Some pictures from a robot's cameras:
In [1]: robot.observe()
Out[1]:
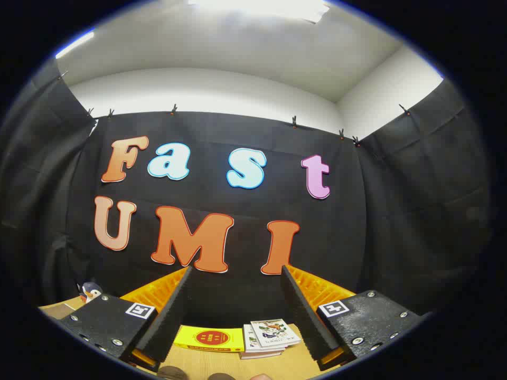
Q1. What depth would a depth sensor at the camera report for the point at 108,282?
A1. 566 millimeters

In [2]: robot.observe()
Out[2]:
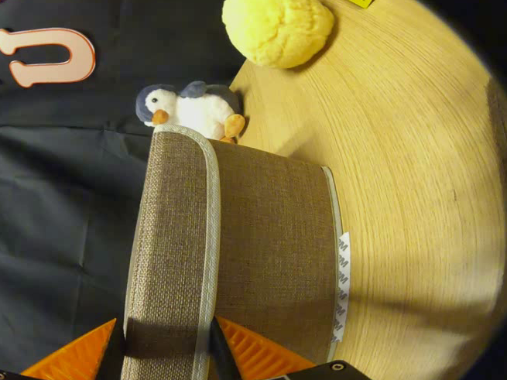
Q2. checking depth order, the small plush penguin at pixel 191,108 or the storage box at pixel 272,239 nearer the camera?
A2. the storage box

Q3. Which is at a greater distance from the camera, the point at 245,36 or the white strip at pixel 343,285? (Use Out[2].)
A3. the point at 245,36

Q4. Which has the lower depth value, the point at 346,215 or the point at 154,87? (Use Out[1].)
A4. the point at 346,215

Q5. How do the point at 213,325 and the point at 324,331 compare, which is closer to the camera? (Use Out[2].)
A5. the point at 213,325

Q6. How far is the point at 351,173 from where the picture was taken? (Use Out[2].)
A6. 239 millimeters

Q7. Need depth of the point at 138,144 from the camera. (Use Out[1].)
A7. 895 millimeters

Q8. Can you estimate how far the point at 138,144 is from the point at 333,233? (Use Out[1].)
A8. 1296 millimeters

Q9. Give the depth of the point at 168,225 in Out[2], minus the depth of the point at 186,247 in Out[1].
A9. -563 millimeters

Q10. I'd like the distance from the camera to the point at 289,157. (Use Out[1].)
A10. 953 millimeters

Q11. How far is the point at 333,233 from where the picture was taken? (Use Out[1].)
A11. 824 millimeters

